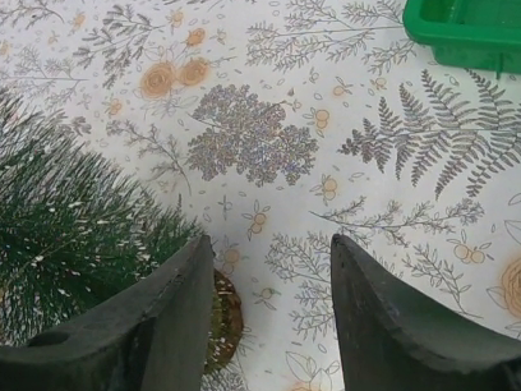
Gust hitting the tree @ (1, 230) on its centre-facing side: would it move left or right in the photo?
Left.
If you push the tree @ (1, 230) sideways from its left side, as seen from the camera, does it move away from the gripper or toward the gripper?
Toward the gripper.
